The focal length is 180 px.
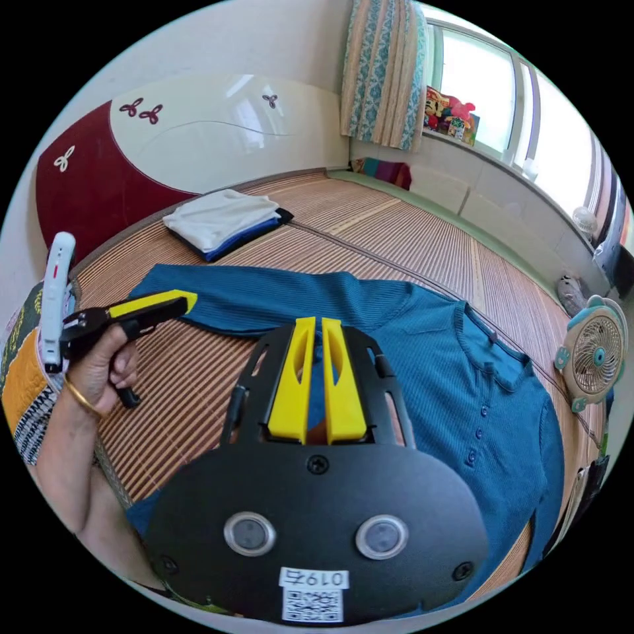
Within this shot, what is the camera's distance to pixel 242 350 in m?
0.307

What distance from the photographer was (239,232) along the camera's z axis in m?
0.478

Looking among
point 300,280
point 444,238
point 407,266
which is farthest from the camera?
point 444,238

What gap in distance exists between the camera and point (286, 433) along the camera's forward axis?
0.194ft

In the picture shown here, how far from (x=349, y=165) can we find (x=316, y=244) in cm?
139.4

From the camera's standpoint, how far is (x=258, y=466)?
43 millimetres

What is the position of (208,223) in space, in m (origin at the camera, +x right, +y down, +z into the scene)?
(-0.370, -0.329, 0.497)

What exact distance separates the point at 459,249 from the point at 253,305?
89.5 cm

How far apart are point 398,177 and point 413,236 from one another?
958 mm

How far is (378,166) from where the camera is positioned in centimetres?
114.7

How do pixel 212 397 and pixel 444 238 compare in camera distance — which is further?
pixel 444 238

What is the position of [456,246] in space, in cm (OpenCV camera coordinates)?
(63.9, -35.8, 68.7)

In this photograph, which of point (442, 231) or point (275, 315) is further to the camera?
point (442, 231)

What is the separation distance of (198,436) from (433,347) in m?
0.450

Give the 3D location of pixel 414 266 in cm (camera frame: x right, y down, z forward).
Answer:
(29.3, -17.6, 52.0)

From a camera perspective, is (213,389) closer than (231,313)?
Yes

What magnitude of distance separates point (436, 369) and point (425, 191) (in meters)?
1.468

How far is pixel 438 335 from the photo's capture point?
1.134 feet

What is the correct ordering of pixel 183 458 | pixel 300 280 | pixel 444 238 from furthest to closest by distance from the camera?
pixel 444 238 > pixel 300 280 > pixel 183 458

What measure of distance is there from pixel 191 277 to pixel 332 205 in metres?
0.658

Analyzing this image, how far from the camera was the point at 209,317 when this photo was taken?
33.5cm

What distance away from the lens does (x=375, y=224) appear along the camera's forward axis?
2.212 ft

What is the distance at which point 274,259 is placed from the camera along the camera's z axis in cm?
48.1
